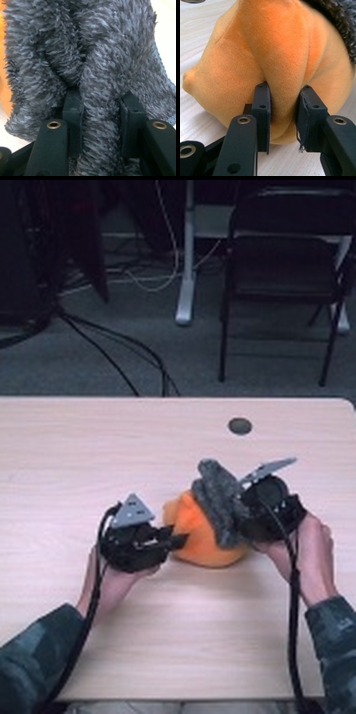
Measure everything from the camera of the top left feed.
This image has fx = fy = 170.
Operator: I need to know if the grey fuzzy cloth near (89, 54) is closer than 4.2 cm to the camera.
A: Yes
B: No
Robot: B
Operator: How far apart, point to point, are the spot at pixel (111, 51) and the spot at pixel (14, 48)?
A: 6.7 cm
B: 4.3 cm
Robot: B
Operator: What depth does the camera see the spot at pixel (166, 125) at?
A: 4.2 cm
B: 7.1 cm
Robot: B
